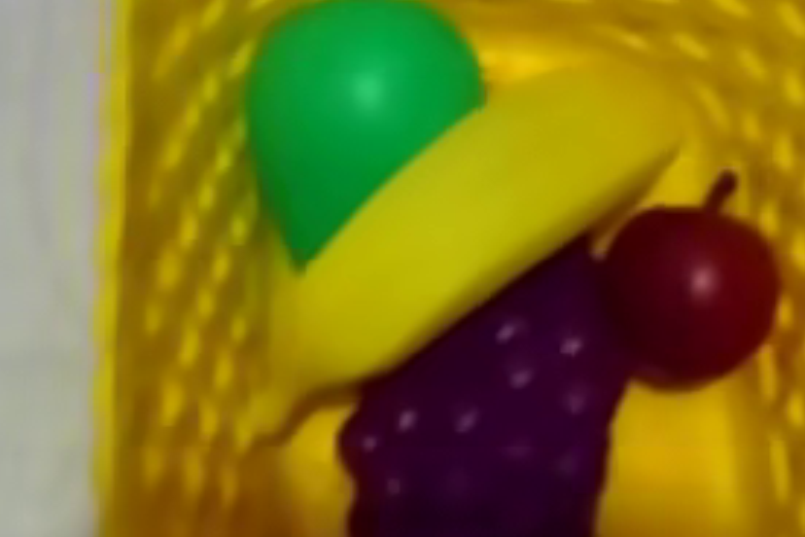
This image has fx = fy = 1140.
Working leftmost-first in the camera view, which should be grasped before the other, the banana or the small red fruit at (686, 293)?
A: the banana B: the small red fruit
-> A
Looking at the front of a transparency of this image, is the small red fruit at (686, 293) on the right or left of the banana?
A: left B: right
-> B
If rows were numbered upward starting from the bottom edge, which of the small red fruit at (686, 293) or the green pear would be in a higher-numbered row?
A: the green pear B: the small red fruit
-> A
